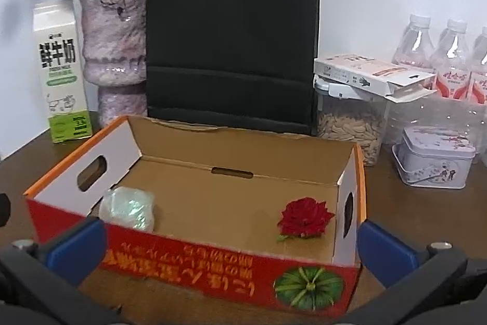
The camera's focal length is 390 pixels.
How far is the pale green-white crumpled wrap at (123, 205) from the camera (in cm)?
41.2
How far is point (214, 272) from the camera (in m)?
0.320
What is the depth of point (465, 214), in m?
0.445
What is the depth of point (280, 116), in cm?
55.9
